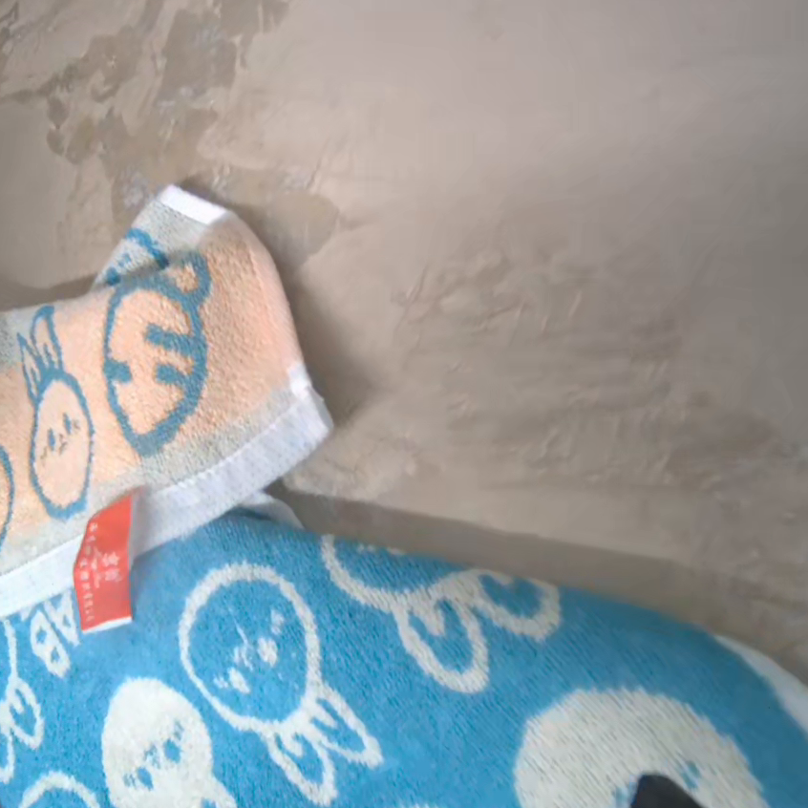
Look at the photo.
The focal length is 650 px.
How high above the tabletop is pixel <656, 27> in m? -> 0.000
